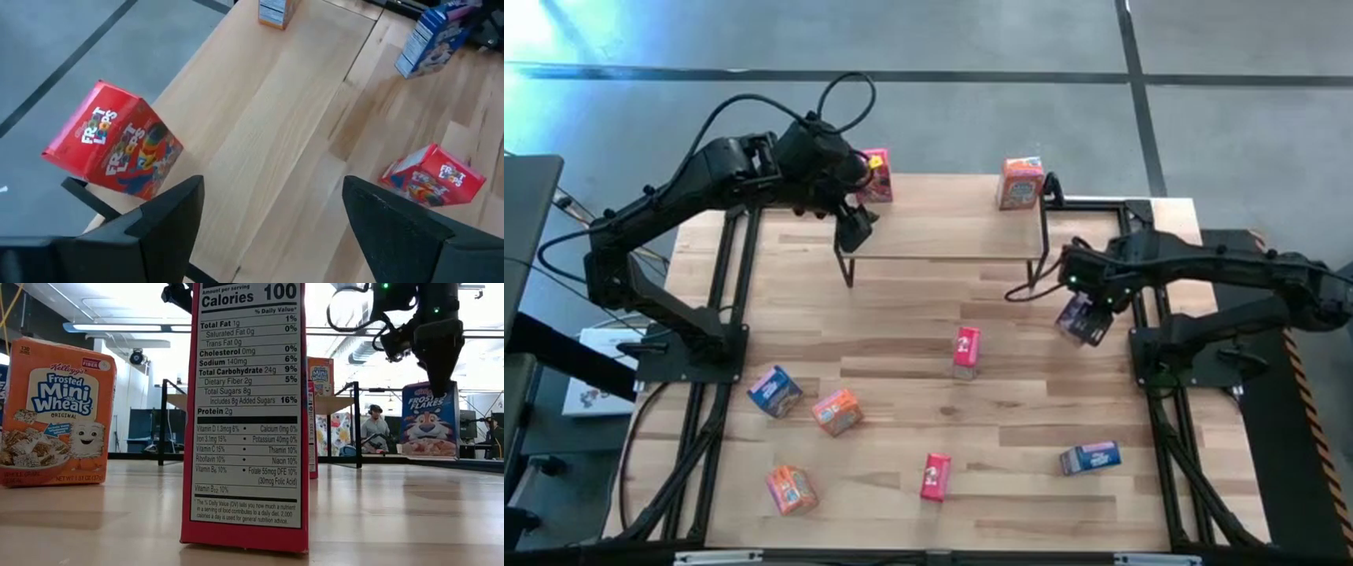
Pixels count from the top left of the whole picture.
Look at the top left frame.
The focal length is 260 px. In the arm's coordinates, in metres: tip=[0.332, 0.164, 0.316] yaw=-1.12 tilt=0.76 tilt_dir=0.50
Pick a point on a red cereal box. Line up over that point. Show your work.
Red cereal box: pixel (118, 149)
Spot straight below the gripper: (270, 236)
Gap right in the picture ≈ -0.118 m
Gap up in the picture ≈ 0.047 m
Picture right, in the arm's axes = (cos(yaw), sin(yaw)) = (cos(-1.12), sin(-1.12)) = (0.436, -0.900)
Picture up, in the arm's axes = (-sin(yaw), cos(yaw)) = (0.900, 0.436)
Move = gap right * picture right + gap up * picture up = -0.118 * (0.436, -0.900) + 0.047 * (0.900, 0.436) = (-0.009, 0.127) m
Goal = tip + move = (0.332, 0.164) + (-0.009, 0.127) = (0.323, 0.291) m
Length of the move = sqrt((-0.009)^2 + 0.127^2) = 0.127 m
Lined up before moving (within 0.02 m)? 0.127 >= 0.02, so no
